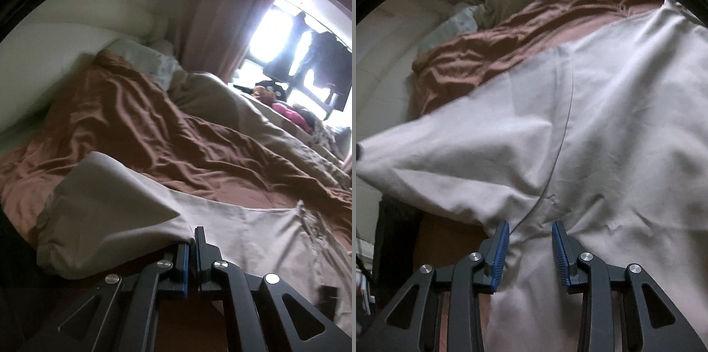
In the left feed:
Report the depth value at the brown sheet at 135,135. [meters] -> 0.430
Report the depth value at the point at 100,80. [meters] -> 0.472
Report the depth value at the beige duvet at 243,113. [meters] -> 0.778
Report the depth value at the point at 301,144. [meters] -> 0.842
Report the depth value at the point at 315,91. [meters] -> 1.437
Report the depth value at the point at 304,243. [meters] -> 0.349
